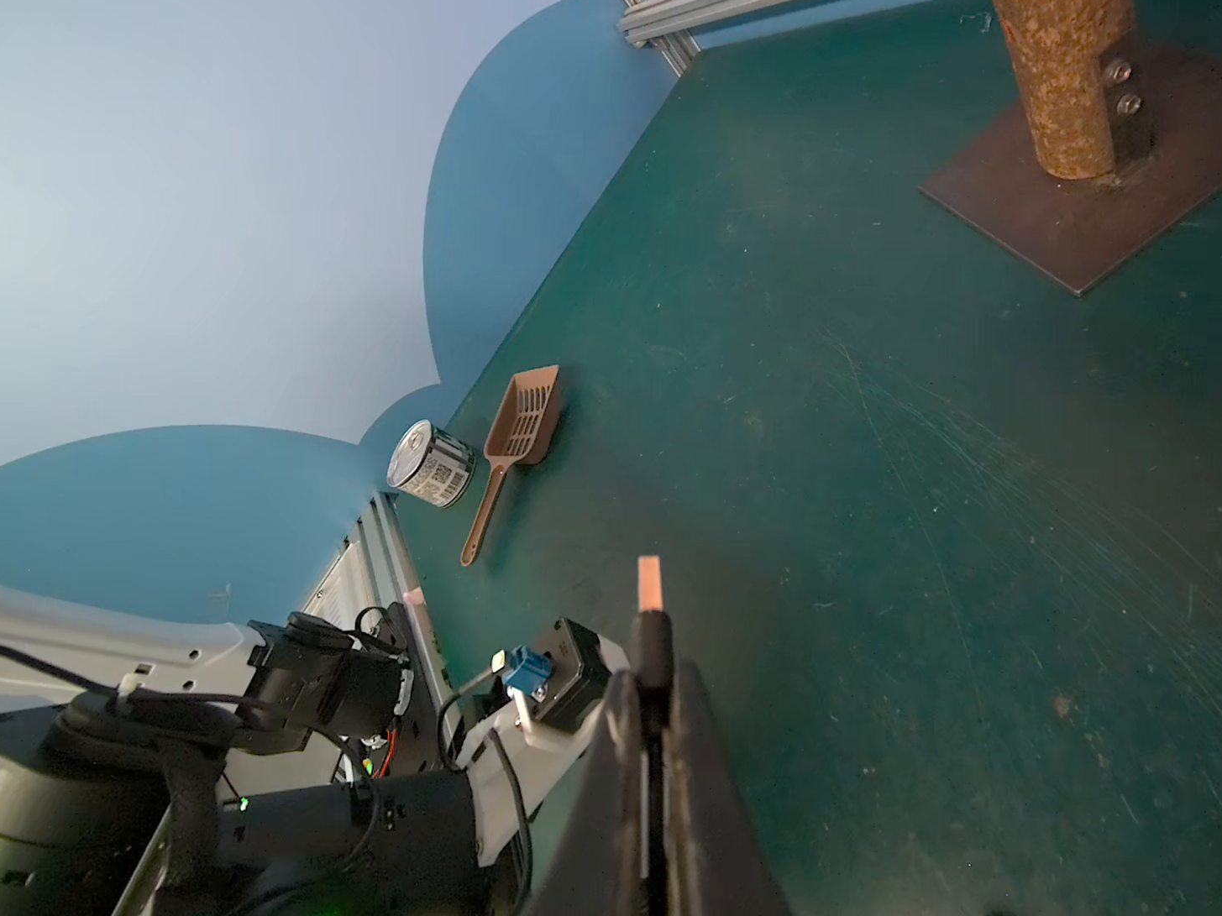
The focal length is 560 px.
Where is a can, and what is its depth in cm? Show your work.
Pixel: (432, 463)
Edges: (397, 447), (468, 483)
Span in pixels = √((468 - 397)² + (483 - 447)²) = 80 px
True span ≈ 9.0 cm
Distance from the camera = focal length × true span / span in pixels = 560 × 9.0 / 80 = 63.0 cm
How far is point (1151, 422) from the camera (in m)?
0.264
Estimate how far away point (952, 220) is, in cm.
38.8
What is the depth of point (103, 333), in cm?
60.1
